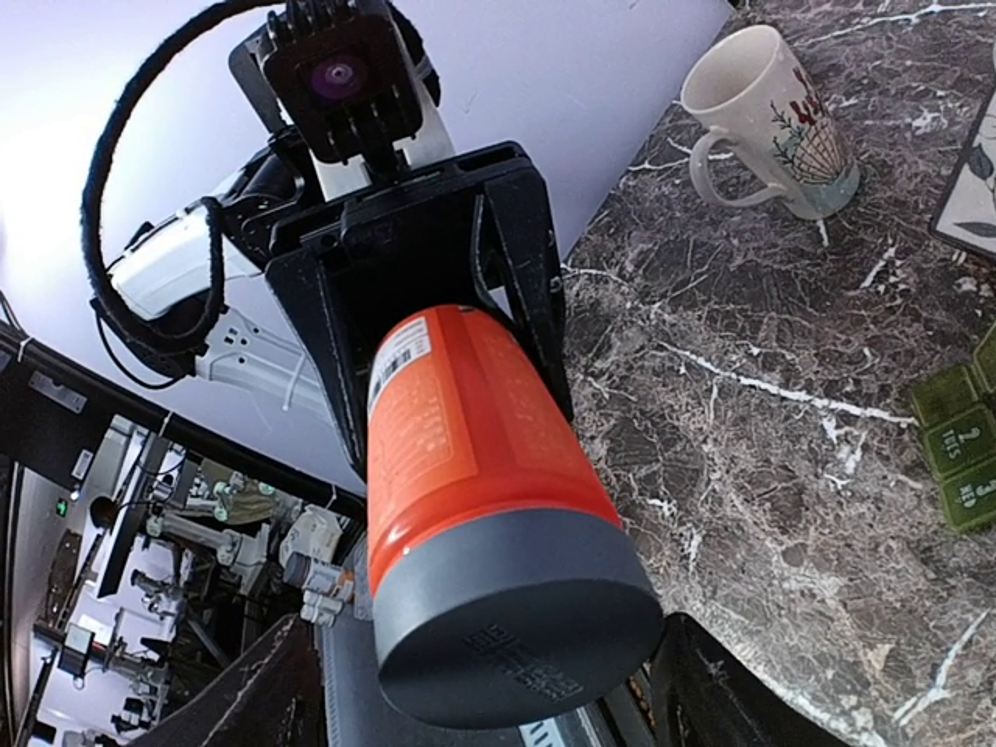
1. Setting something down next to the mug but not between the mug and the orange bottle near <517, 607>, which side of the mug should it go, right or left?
right
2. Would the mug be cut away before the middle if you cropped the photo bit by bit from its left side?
no
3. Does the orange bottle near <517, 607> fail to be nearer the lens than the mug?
no
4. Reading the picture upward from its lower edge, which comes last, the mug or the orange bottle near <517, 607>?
the mug
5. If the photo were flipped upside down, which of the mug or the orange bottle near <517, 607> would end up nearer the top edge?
the orange bottle
